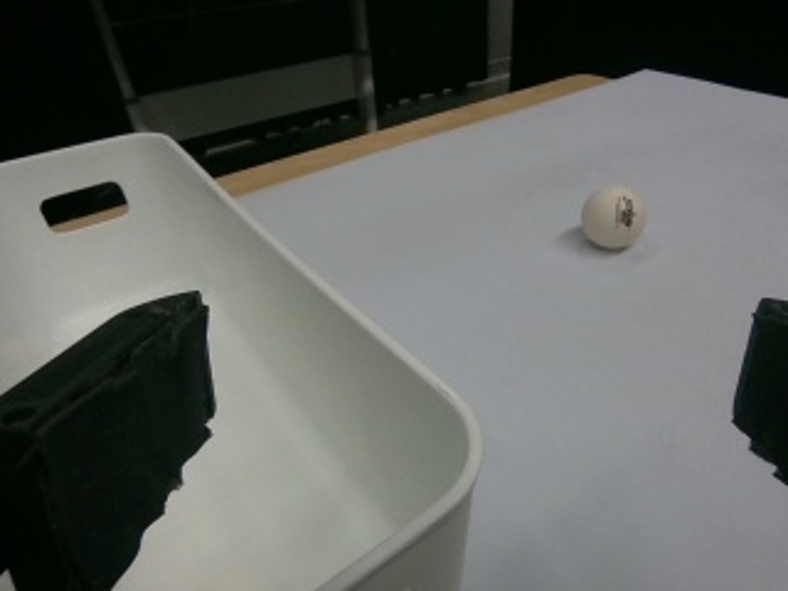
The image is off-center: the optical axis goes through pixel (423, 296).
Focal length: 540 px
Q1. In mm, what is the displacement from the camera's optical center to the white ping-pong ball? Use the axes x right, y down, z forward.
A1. 117, -54, 328

